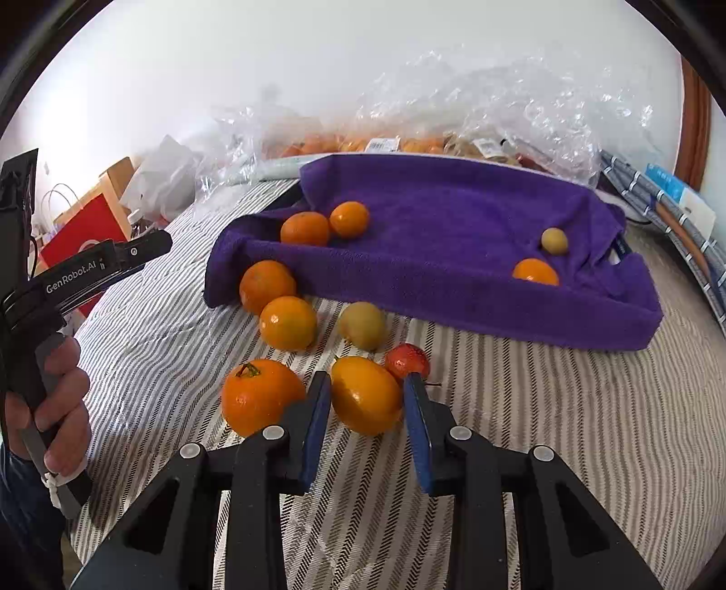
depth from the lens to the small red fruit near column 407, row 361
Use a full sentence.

The scene depth at the small red fruit near column 407, row 361 is 0.133 m.

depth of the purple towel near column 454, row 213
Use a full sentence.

The scene depth at the purple towel near column 454, row 213 is 0.248 m.

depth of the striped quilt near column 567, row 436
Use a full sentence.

The scene depth at the striped quilt near column 567, row 436 is 0.107 m.

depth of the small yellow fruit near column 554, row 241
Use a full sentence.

The scene depth at the small yellow fruit near column 554, row 241 is 0.185 m.

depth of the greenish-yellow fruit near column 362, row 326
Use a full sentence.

The scene depth at the greenish-yellow fruit near column 362, row 326 is 0.150 m.

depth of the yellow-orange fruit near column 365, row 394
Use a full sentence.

The scene depth at the yellow-orange fruit near column 365, row 394 is 0.104 m.

